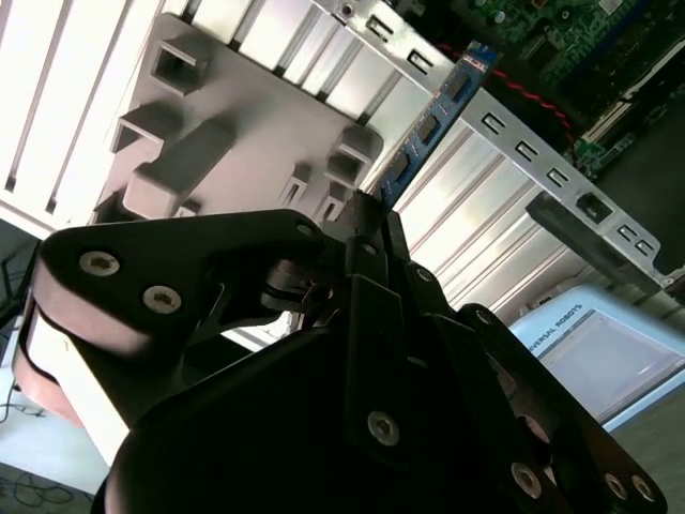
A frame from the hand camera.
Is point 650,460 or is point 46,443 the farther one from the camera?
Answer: point 650,460
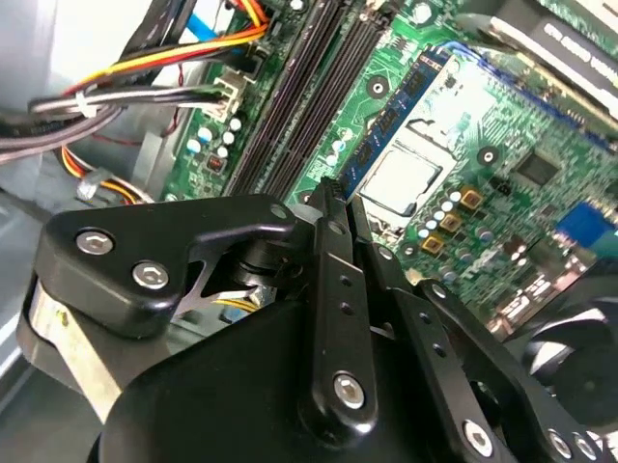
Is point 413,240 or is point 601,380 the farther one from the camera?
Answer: point 413,240
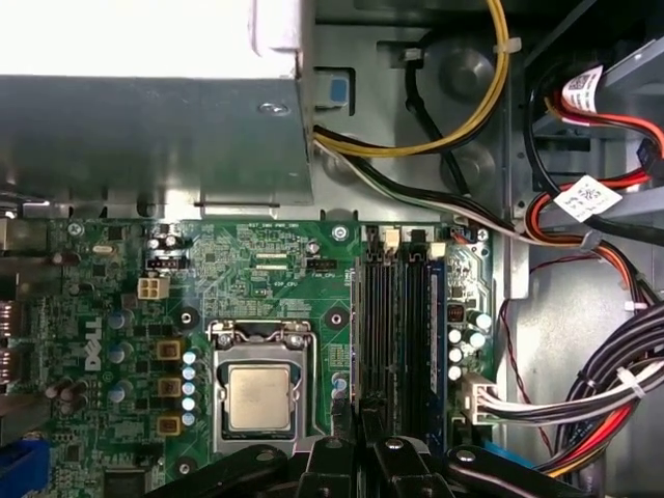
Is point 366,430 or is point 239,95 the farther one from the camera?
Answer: point 366,430
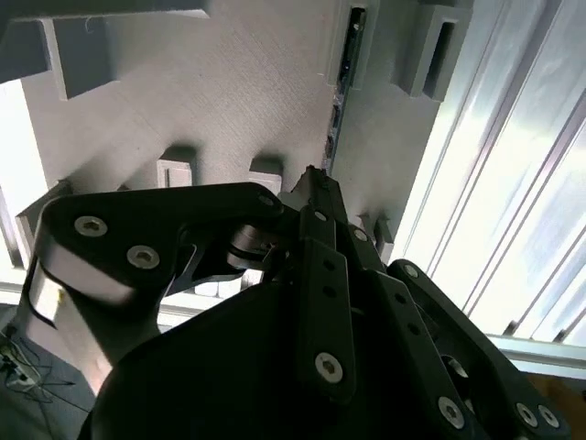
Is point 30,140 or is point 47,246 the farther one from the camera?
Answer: point 30,140
